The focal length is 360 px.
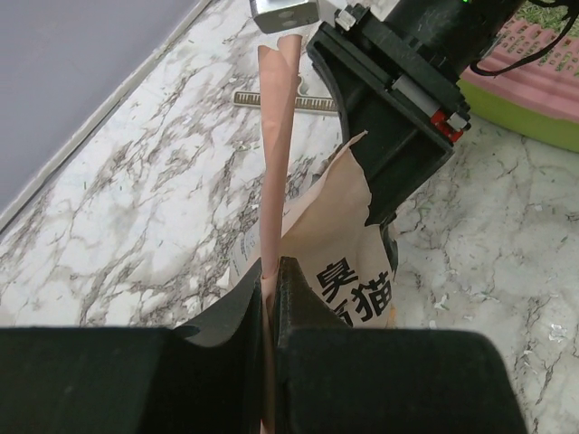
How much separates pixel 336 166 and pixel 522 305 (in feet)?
0.877

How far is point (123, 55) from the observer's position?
55.4cm

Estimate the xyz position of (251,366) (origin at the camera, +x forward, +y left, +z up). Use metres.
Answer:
(0.068, 0.008, -0.028)

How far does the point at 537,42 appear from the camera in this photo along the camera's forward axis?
0.952 feet

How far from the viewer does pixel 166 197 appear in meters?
0.458

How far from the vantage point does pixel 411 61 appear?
0.183 m

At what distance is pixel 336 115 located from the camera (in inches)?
16.95

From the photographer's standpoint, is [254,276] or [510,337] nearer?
[254,276]

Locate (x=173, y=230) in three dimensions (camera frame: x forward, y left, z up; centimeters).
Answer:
(43.6, 14.7, -1.0)

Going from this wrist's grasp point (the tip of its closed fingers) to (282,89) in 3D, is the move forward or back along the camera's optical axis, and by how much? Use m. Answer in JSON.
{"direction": "back", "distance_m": 0.058}

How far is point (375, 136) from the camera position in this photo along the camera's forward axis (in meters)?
0.206

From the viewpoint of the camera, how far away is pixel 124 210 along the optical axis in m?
0.469

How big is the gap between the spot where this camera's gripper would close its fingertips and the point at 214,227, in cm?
28.5

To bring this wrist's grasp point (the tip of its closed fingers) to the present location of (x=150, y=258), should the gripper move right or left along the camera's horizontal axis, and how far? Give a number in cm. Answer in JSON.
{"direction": "left", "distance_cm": 16.6}

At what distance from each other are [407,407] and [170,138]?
51.3 centimetres

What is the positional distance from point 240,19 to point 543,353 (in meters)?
0.570

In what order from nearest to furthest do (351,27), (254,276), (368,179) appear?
(254,276), (351,27), (368,179)

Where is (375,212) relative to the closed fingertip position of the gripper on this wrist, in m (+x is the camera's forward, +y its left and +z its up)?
(0.068, -0.058, 0.024)

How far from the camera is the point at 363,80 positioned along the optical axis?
192mm

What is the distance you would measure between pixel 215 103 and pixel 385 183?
35.4cm

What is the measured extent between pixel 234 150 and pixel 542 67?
32.5 cm

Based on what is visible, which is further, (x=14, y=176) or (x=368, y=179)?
(x=14, y=176)

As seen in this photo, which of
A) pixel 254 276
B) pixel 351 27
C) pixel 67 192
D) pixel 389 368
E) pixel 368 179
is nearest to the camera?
pixel 389 368

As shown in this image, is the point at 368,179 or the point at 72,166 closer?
the point at 368,179

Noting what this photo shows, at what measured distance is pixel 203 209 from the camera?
1.426 feet

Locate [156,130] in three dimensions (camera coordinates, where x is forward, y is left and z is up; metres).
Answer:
(0.505, 0.196, 0.130)

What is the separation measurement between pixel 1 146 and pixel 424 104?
570 mm
